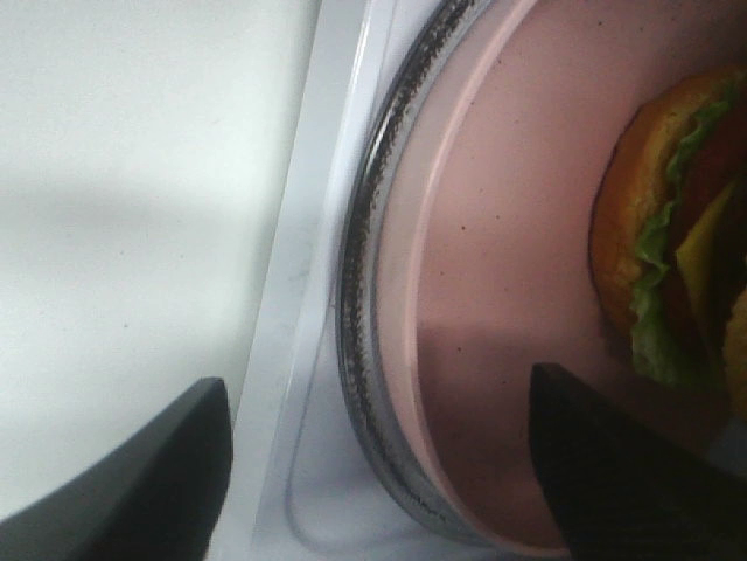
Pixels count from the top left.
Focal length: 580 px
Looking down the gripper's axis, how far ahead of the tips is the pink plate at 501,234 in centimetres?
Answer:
I'd say 6.5cm.
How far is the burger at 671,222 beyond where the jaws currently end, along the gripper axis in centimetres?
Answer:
Estimated 5.5cm.
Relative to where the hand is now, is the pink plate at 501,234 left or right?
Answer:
Pretty sure it's right.
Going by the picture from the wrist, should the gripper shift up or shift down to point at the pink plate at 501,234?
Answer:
Camera frame says up.
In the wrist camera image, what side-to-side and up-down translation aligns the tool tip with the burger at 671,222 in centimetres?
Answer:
The move is 8.4cm right and 2.3cm up.
